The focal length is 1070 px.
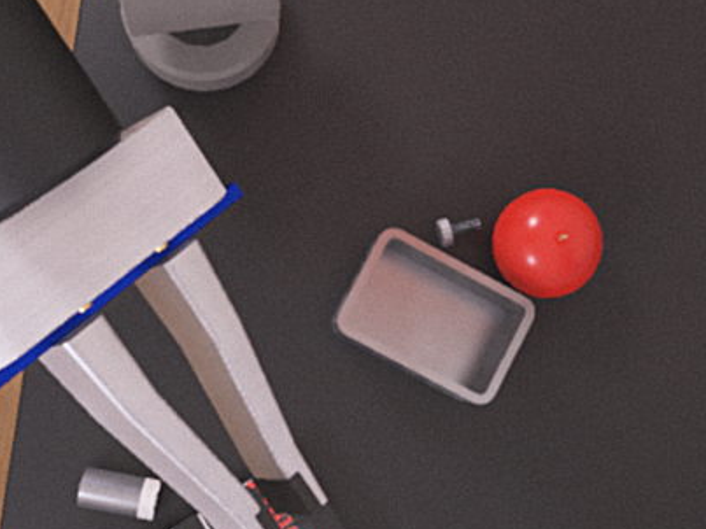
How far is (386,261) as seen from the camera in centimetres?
74.9

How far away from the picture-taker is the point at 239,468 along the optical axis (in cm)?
73.1

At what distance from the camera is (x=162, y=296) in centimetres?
36.7

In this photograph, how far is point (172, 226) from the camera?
1.159 feet

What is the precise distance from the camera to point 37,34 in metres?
0.320

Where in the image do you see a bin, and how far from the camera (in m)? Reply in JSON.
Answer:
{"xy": [433, 317], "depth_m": 0.749}

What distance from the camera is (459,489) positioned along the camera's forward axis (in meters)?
0.742

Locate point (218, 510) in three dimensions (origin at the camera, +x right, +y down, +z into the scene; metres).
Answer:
(-0.046, 0.084, 0.362)

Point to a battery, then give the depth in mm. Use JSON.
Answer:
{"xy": [120, 493], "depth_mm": 698}

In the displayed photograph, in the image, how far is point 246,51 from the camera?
2.369ft

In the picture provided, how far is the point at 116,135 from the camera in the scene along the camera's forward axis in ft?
1.100
